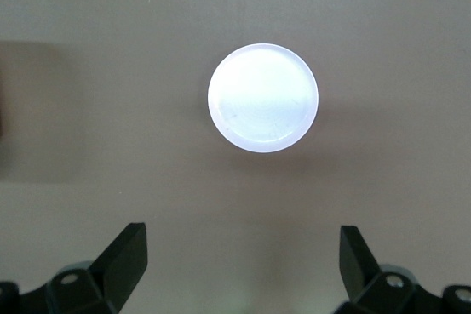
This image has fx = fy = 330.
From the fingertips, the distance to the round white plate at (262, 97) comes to 16.1 inches.
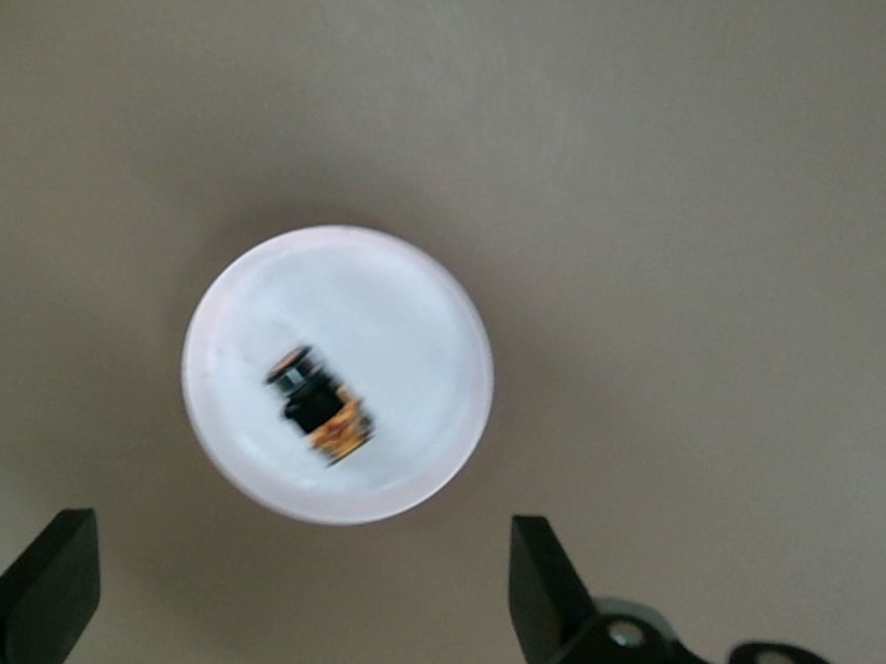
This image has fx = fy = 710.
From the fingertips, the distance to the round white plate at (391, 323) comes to 10.3 inches.
